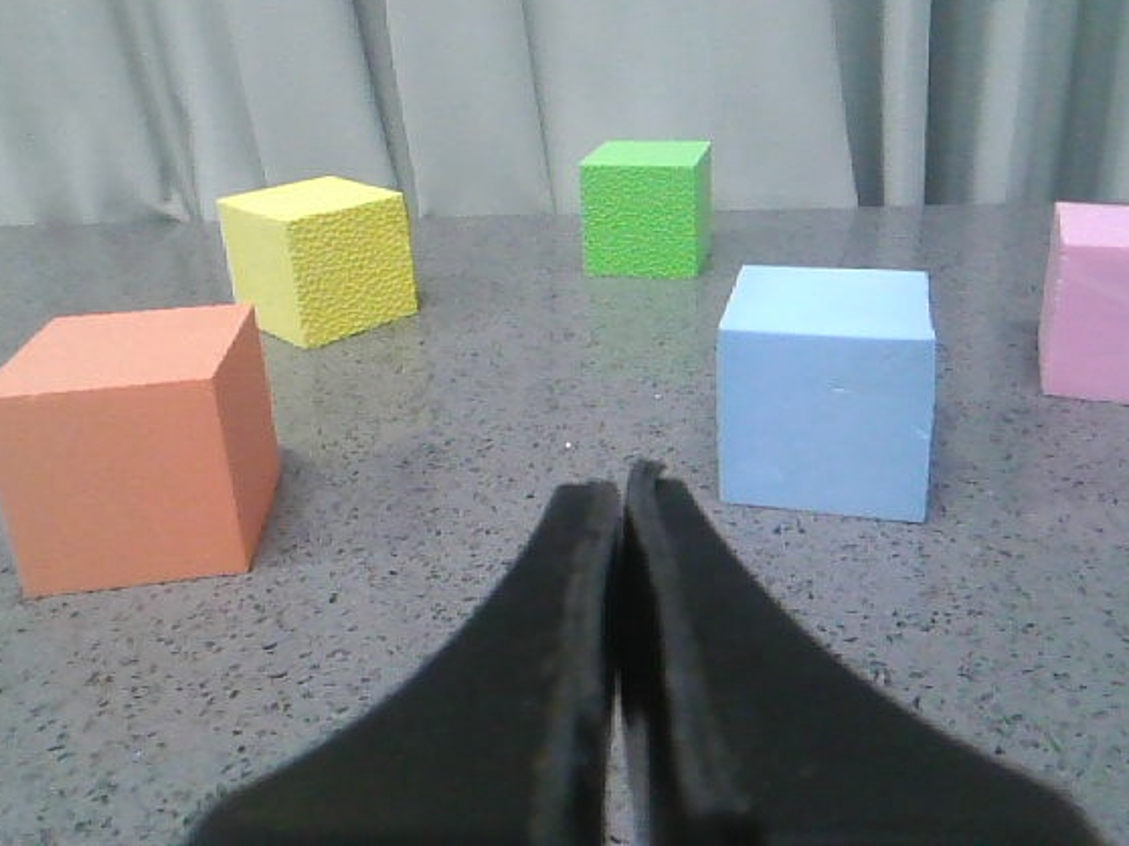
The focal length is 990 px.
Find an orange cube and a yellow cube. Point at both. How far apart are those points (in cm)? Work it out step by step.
Orange cube: at (128, 444), depth ≈ 26.7 cm
Yellow cube: at (320, 258), depth ≈ 43.9 cm
Gap in the image plane ≈ 6.0 cm
Depth gap = 43.9 − 26.7 = 17.2 cm
Distance = √(gap in the image plane² + depth gap²) = √(6.0² + 17.2²) = 18.2 cm
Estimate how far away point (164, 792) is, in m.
0.215
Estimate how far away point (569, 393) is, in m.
0.392
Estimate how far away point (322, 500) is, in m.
0.323
